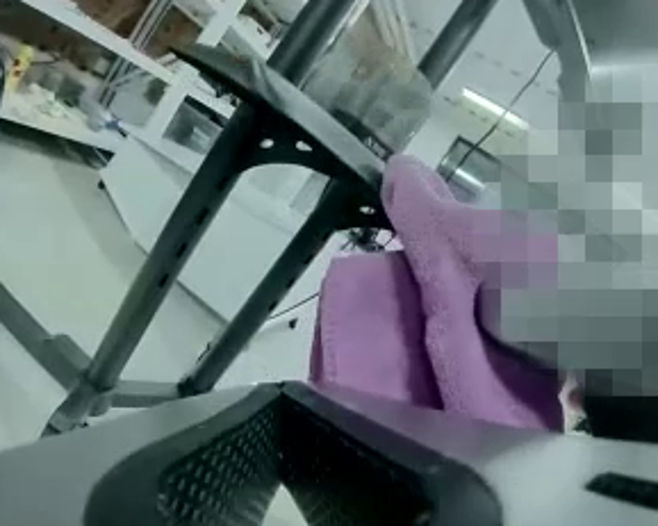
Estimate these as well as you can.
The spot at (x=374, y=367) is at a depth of 128 mm.
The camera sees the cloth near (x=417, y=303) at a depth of 134 mm.
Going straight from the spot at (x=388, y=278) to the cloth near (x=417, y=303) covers 15 mm.
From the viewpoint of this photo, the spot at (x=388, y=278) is 135 mm away.
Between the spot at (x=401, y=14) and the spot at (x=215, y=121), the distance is 2705 mm.
